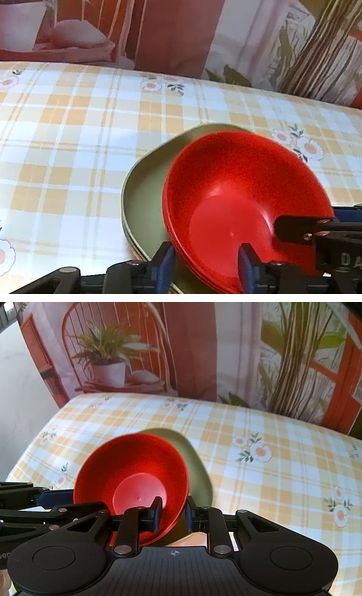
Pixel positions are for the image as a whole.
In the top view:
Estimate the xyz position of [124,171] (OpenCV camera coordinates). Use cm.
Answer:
(-4.9, 2.0, 25.5)

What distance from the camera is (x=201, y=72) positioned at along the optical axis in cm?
46.5

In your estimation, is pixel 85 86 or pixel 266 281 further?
pixel 85 86

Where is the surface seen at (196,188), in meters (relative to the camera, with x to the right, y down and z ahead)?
(0.010, 0.026, 0.190)

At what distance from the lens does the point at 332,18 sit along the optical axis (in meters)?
0.375

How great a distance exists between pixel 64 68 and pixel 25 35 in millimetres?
118

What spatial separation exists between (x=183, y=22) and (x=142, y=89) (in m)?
0.137

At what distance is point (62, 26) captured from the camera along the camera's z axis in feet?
1.278

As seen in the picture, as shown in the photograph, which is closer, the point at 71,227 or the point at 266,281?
the point at 266,281

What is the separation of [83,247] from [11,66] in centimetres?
27.2

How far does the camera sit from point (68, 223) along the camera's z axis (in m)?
0.211

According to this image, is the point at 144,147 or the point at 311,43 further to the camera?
the point at 311,43

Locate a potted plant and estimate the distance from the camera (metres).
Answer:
(8, 6), 0.350 metres

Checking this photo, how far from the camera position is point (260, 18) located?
0.391m

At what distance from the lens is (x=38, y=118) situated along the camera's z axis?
27.9 centimetres

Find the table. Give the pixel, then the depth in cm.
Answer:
(8, 155), 24.1 cm

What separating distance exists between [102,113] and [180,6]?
0.194 metres

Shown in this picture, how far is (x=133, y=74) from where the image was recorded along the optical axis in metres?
0.368

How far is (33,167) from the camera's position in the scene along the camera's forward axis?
239mm
